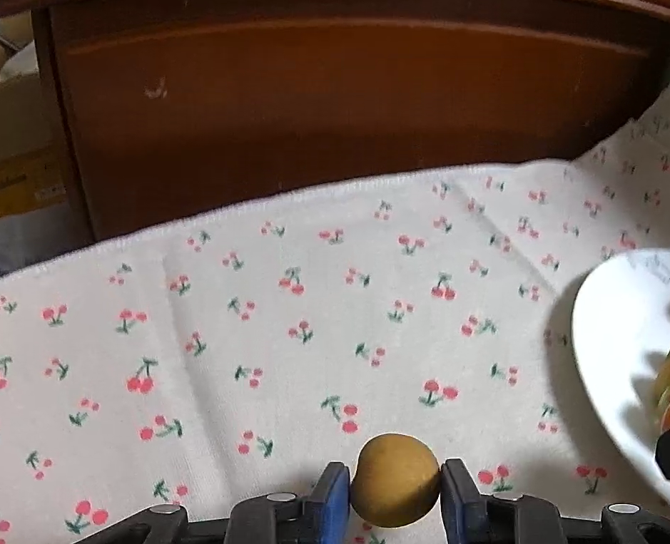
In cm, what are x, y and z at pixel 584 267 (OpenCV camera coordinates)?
(14.9, -0.6, 29.7)

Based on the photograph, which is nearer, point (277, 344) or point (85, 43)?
point (277, 344)

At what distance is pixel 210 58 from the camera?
0.298m

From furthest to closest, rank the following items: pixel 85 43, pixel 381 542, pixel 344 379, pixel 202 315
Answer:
pixel 85 43 > pixel 202 315 > pixel 344 379 > pixel 381 542

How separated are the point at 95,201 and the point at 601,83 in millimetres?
381

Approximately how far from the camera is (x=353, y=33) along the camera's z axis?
1.008ft

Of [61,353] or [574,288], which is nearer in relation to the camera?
[61,353]

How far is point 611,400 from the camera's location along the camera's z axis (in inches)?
8.13

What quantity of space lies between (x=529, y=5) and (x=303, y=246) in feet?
0.727

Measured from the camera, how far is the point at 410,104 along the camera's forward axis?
13.79 inches

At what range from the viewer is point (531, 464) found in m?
0.197

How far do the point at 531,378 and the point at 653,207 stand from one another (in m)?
0.209

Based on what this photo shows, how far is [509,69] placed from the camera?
34.5 centimetres

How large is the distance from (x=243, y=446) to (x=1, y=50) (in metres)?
0.645

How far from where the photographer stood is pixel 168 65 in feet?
0.968

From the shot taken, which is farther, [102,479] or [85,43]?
[85,43]

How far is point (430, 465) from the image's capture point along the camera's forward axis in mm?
141

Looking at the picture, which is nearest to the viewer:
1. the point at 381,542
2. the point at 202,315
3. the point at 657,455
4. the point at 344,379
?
the point at 657,455

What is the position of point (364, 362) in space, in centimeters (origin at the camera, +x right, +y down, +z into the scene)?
(1.3, 4.0, 23.4)

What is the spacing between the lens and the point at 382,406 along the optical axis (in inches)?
8.54

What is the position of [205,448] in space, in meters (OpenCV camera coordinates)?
(-0.052, 0.068, 0.198)

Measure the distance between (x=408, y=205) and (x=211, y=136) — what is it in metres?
0.134

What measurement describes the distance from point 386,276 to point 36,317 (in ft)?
0.606
